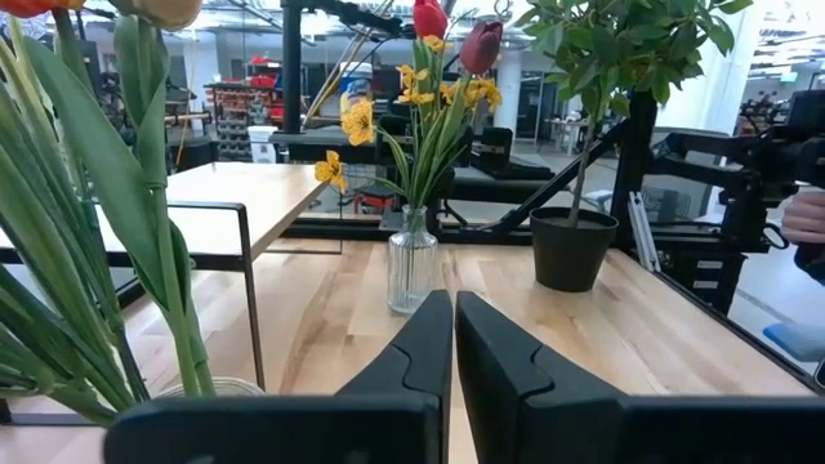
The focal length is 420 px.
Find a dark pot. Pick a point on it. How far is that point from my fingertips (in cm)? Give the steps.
Where the fingertips would meet: at (454, 309), depth ≈ 11.0 cm
Dark pot: at (569, 249), depth ≈ 63.1 cm
Forward = object depth - fingertip depth = 63.1 - 11.0 = 52.1 cm
Right of the fingertips ≈ 22.1 cm
Down from the fingertips ≈ 0.1 cm
Total distance = sqrt(forward^2 + right^2 + down^2) = sqrt(52.1^2 + 22.1^2 + 0.1^2) = 56.6 cm
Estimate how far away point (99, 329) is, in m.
0.126
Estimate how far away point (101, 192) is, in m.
0.147
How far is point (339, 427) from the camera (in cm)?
3.5
